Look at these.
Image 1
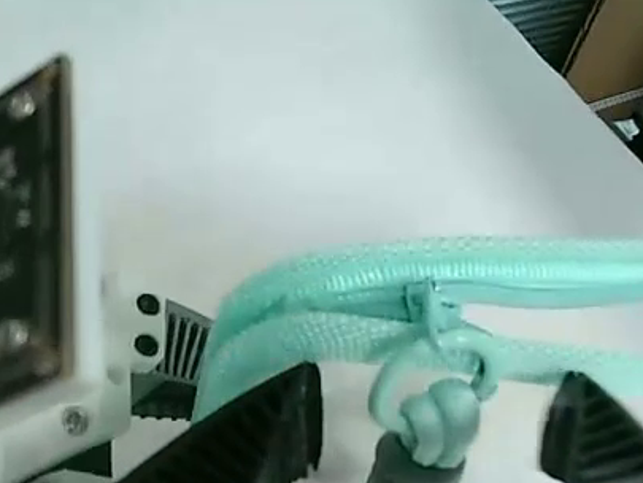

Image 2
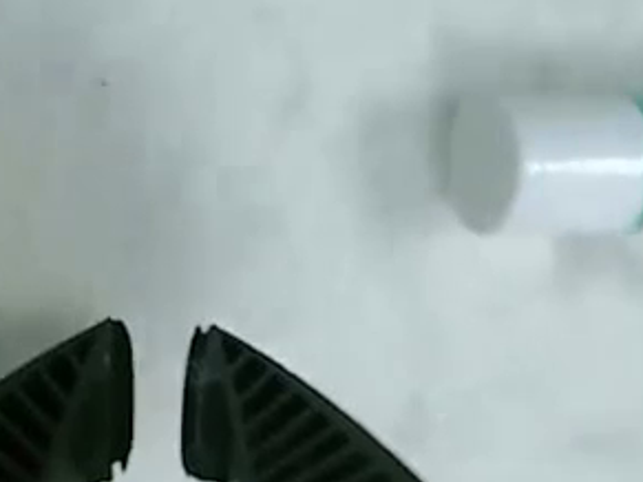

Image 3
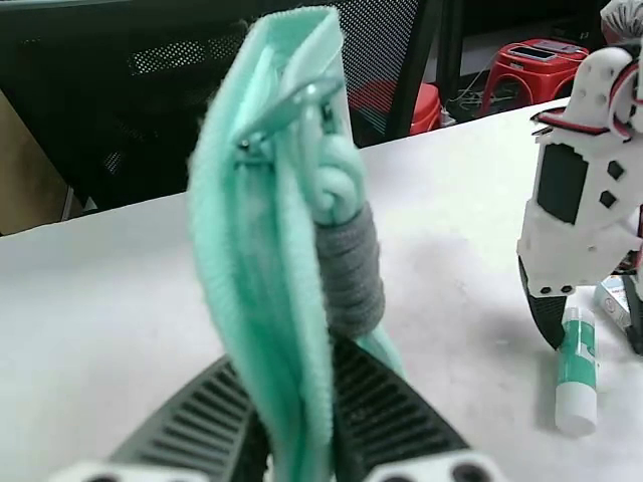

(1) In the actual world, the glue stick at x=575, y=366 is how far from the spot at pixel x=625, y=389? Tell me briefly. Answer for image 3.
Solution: They're about 3.4 cm apart.
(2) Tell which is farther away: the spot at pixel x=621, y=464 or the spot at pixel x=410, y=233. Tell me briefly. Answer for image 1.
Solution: The spot at pixel x=410, y=233, I'd say.
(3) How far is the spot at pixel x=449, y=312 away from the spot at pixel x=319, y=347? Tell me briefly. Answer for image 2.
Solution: ~2.3 cm
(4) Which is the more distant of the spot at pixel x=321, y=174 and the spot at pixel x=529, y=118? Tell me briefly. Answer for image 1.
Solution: It's the spot at pixel x=529, y=118.
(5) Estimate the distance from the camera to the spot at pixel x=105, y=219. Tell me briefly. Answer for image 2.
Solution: I'd estimate 14.6 cm.
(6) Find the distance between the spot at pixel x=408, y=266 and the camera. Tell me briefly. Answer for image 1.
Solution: About 13.8 cm.
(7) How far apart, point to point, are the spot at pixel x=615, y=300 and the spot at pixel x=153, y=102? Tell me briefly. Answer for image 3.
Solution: Just about 48.3 cm.
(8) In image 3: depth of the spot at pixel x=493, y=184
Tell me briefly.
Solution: Maybe 42.5 cm.
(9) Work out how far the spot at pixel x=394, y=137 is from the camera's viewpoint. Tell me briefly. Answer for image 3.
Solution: It's about 63.5 cm away.
